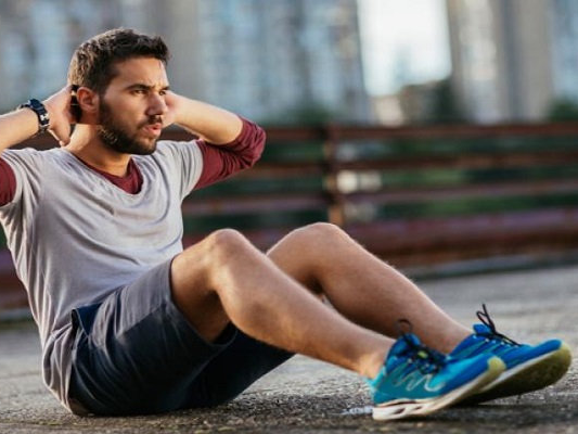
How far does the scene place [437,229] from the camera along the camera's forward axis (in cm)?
1064

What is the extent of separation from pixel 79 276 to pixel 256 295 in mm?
591

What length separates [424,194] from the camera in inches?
434

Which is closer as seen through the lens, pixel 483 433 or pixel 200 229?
pixel 483 433

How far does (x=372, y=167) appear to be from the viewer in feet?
35.8

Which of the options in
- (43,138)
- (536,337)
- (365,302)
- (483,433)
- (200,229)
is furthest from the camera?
(200,229)

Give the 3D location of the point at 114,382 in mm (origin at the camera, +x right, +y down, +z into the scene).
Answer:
(-390, 370, 2838)

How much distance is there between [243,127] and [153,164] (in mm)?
455

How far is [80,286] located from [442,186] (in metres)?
8.34

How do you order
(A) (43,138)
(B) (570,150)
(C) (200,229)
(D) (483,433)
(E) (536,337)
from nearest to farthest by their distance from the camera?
(D) (483,433) < (E) (536,337) < (A) (43,138) < (B) (570,150) < (C) (200,229)

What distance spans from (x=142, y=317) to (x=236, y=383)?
1.35ft

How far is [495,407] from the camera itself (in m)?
2.63

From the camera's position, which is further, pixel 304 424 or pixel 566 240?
pixel 566 240

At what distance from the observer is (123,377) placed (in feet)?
9.20

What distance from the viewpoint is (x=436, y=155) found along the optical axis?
441 inches

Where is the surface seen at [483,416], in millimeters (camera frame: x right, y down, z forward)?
(382, 391, 2504)

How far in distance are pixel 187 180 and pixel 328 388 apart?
2.18 feet

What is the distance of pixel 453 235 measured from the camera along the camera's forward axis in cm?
1071

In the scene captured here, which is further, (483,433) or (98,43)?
(98,43)

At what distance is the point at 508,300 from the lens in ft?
22.8

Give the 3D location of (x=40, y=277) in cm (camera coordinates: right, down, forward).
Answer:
(-58, 14, 296)

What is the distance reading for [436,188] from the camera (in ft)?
36.4

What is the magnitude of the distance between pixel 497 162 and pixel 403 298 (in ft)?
29.1
